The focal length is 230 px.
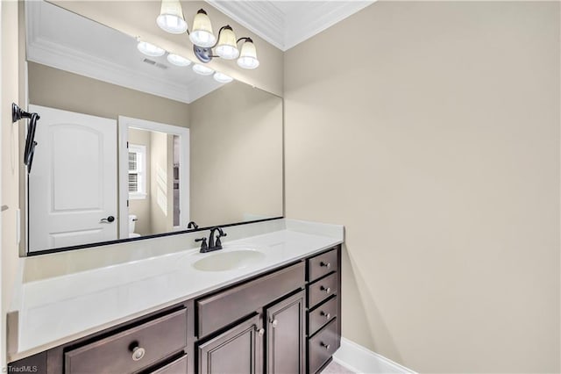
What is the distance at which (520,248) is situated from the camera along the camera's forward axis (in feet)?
3.51

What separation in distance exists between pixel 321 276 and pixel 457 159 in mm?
1046

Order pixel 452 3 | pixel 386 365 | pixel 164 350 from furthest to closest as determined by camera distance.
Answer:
pixel 386 365, pixel 452 3, pixel 164 350

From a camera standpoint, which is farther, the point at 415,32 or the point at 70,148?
the point at 415,32

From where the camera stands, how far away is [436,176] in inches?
51.1

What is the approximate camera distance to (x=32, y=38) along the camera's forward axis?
3.30ft

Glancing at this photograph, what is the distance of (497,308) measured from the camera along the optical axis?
1.13 m

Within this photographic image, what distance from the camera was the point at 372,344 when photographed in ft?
5.08

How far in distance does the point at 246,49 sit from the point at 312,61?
1.82 ft

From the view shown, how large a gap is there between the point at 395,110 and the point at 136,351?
1718mm

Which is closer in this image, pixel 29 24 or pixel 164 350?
pixel 164 350

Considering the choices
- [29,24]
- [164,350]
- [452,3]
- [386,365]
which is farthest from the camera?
[386,365]

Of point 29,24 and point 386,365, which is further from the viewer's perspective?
point 386,365

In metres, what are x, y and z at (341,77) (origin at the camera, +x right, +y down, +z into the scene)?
(0.45, -0.81, 1.72)

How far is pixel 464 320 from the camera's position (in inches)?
47.9

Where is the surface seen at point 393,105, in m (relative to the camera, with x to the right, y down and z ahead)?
(0.71, -0.51, 1.46)

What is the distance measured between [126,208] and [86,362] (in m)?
0.75

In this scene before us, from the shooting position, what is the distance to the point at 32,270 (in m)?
0.98

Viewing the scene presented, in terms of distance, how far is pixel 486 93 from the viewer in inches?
45.0

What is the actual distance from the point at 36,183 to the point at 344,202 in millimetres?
1702

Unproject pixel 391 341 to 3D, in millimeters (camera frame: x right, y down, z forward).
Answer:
(703, 981, 1466)

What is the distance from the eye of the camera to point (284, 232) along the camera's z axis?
201 centimetres

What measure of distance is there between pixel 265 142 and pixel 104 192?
1217mm
